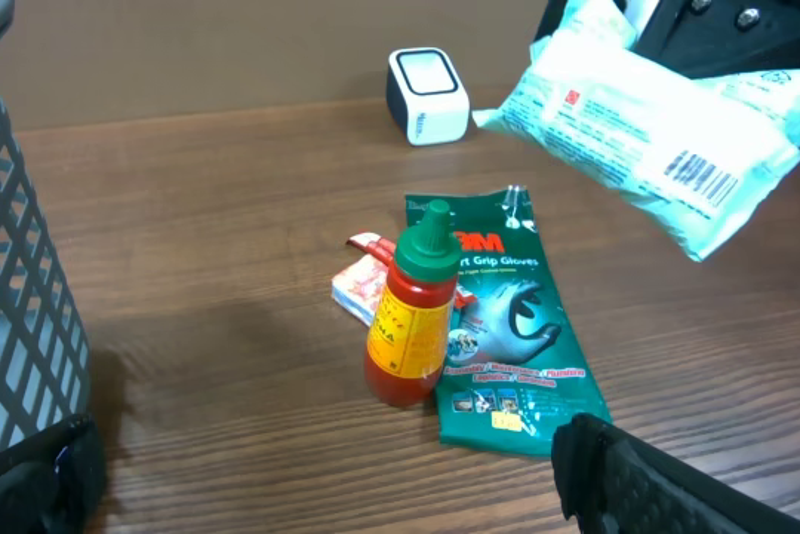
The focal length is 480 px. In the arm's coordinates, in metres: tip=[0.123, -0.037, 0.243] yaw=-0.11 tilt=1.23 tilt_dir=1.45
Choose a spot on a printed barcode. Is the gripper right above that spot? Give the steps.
Printed barcode: pixel (697, 175)
Going straight down, the gripper lands: below the image
Offset right in the image ≈ 0.140 m
Offset up in the image ≈ 0.113 m
Image right, in the arm's axes = (cos(yaw), sin(yaw)) = (cos(-0.11), sin(-0.11)) = (0.994, -0.110)
Image up, in the arm's axes = (-sin(yaw), cos(yaw)) = (0.110, 0.994)
Move = offset right × image right + offset up × image up = 0.140 × (0.994, -0.110) + 0.113 × (0.110, 0.994) = (0.152, 0.097) m
New position = tip + move = (0.123, -0.037) + (0.152, 0.097) = (0.275, 0.060) m
Length of the move = √(0.152² + 0.097²) = 0.180 m
Lined up (within 0.02 m)? 0.180 ≥ 0.02, so no
